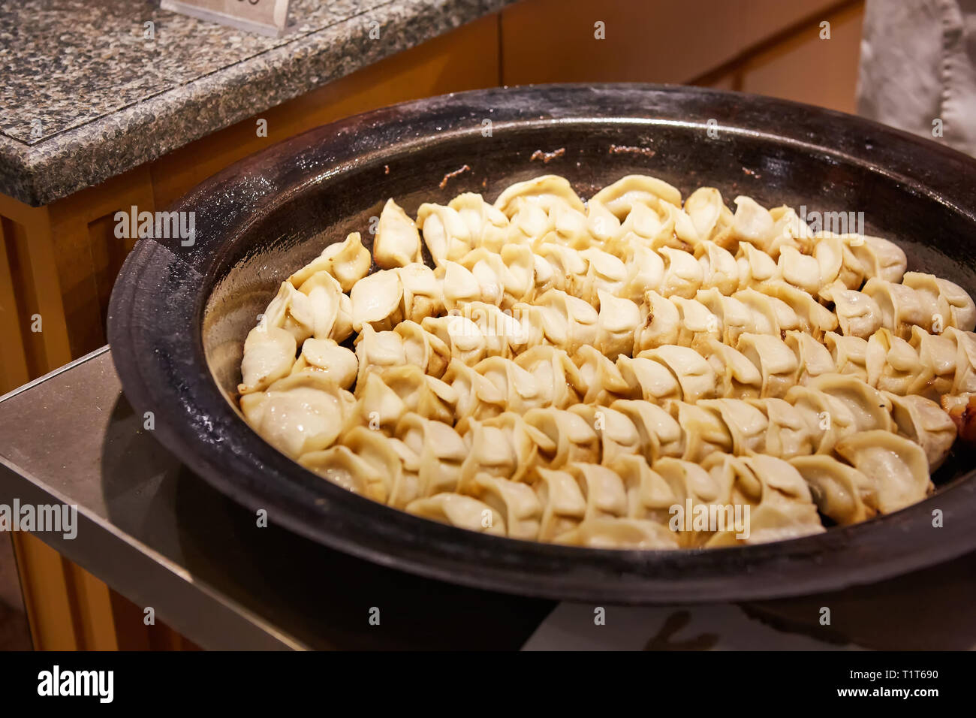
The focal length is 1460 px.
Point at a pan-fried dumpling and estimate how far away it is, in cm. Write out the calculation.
Location: (620, 535)
Opposite edges: (556, 536), (676, 538)
Span in the image = √((676 - 556)² + (538 - 536)²) = 120 px
True span ≈ 7.3 cm
Distance = focal length × true span / span in the image = 1460 × 7.3 / 120 = 88.8 cm
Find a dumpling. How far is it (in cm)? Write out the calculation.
Location: (299, 412)
Opposite edges: (245, 417), (351, 408)
Span in the image = √((351 - 245)² + (417 - 408)²) = 106 px
True span ≈ 7.2 cm
Distance = focal length × true span / span in the image = 1460 × 7.2 / 106 = 99.2 cm
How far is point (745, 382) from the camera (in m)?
1.037
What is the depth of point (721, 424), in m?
0.985
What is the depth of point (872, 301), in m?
1.111
